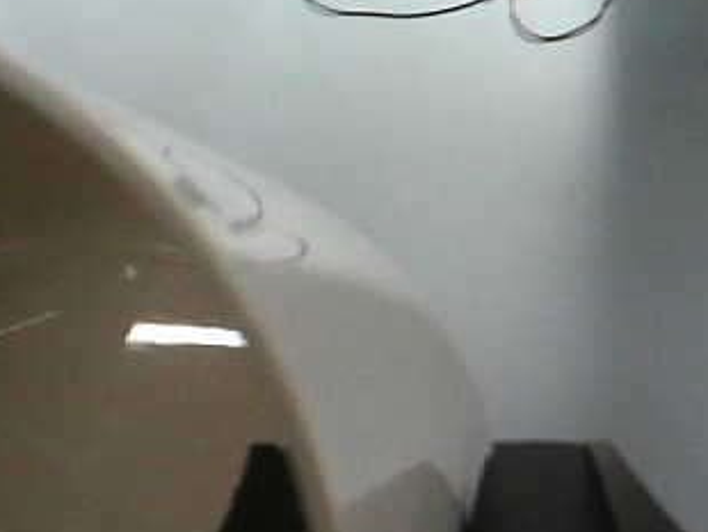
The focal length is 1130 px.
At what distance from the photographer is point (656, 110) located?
1935 mm

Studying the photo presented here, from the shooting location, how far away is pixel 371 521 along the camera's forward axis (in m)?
0.10

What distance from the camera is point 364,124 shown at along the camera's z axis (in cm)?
198.4

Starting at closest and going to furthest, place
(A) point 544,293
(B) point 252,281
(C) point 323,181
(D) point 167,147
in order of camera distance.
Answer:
(B) point 252,281 < (D) point 167,147 < (A) point 544,293 < (C) point 323,181

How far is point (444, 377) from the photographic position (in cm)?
14.4

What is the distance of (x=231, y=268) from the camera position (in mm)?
99

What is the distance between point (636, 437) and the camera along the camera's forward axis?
136.7 centimetres

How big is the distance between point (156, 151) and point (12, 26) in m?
2.45

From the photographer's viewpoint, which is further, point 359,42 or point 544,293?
point 359,42

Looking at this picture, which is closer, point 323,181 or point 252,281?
point 252,281

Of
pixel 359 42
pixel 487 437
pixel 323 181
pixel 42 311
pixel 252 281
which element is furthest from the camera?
pixel 359 42

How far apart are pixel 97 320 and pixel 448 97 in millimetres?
1891

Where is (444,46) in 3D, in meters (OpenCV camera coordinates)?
(0.175, -0.427, 2.175)

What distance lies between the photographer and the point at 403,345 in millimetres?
135

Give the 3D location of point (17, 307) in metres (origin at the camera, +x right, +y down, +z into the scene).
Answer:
(-0.052, 0.006, 0.180)

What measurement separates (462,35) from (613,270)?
2.524 feet

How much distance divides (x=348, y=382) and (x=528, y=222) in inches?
64.34

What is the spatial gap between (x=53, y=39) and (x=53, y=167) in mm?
2281

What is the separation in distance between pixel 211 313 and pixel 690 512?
1.20 m

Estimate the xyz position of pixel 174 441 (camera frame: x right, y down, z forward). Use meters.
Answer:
(-0.028, 0.028, 0.183)

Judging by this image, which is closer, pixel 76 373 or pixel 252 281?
pixel 252 281

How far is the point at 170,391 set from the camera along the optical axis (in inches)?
7.20

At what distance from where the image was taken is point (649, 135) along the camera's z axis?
1.88m
